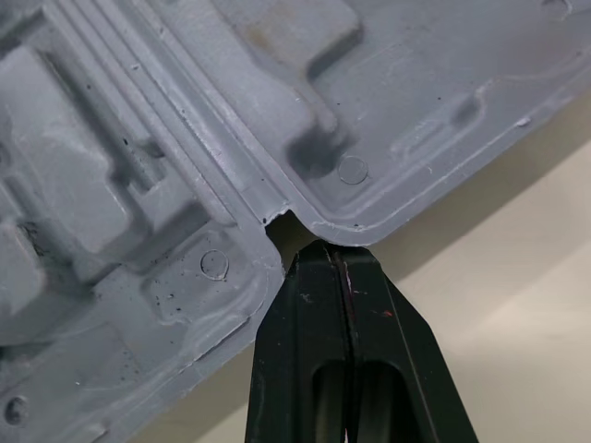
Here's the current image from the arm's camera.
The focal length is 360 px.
> Between the surface at x=400, y=324 and the surface at x=432, y=285, which is further from where the shot was taken?
a) the surface at x=400, y=324 b) the surface at x=432, y=285
b
> Range to the surface at x=217, y=229?
a) 10.3 centimeters b) 1.5 centimeters c) 5.5 centimeters d) 2.9 centimeters
a
> Estimate the distance between the camera and the surface at x=283, y=66.
a) 25.2 centimeters b) 9.7 centimeters c) 15.6 centimeters
b
> Could you work out the distance between the surface at x=217, y=229 and the surface at x=40, y=71?
a) 7.0 centimeters b) 13.5 centimeters
a
> Guess how far the surface at x=223, y=197 is from the lens.
a) 8.8 centimeters b) 6.2 centimeters
a
> So how far is the surface at x=223, y=197 from the surface at x=283, y=66?
a) 7.5 centimeters b) 14.4 centimeters c) 4.0 centimeters
c
